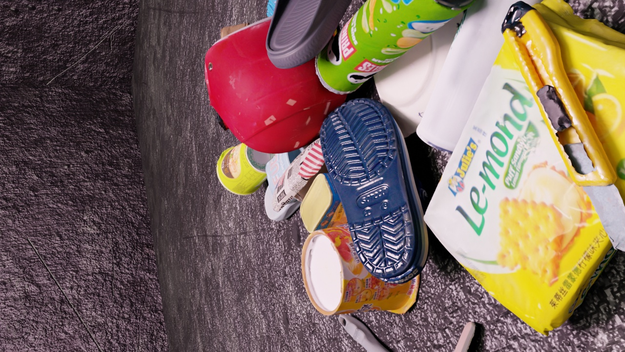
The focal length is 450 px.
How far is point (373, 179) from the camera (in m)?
0.508
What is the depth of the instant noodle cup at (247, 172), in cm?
93.2
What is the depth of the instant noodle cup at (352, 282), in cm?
59.9
